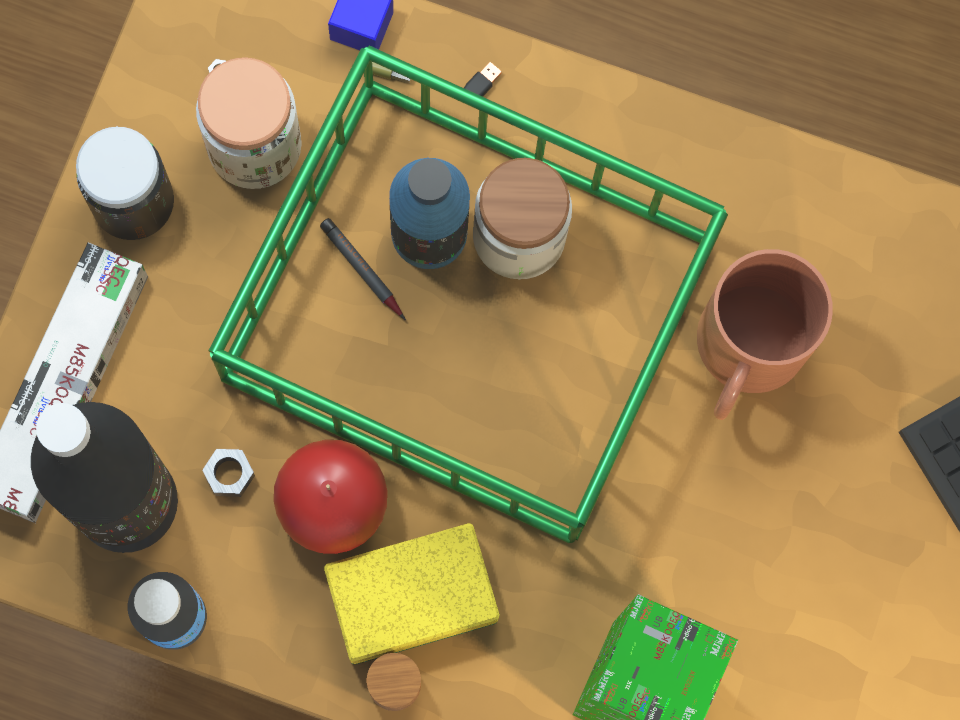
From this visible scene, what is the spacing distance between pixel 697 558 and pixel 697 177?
0.953 feet

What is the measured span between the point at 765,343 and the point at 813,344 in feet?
0.22

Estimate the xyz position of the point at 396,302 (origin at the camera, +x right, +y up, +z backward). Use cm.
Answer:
(-6.2, 4.3, -167.9)

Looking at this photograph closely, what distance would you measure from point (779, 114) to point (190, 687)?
3.092 ft

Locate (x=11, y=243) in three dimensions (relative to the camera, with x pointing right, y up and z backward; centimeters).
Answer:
(-53.6, 13.3, -257.8)

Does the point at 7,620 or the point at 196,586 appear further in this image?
the point at 7,620

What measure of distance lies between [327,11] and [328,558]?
422 mm

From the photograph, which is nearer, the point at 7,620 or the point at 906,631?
the point at 906,631

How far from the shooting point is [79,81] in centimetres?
262.1

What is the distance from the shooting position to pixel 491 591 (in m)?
1.61

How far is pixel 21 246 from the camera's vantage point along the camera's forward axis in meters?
2.58

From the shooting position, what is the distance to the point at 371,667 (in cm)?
158.6

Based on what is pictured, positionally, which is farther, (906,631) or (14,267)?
(14,267)

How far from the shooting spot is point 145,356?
5.488 feet

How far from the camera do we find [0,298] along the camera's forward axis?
2.56 metres

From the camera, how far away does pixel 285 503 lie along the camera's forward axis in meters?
1.59

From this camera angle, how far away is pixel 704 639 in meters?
1.44

